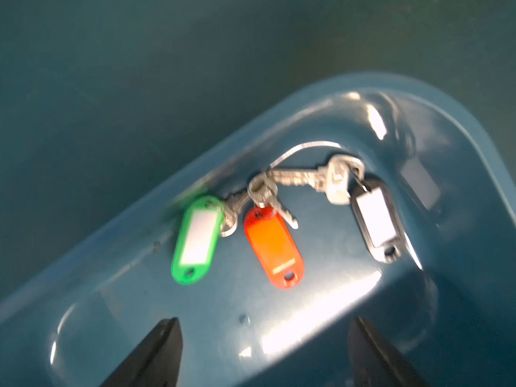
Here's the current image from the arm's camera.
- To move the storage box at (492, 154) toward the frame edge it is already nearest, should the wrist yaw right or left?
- Left.
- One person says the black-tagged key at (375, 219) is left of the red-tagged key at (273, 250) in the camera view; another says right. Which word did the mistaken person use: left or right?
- Left.
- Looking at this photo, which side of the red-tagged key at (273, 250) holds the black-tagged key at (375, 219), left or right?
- Right.
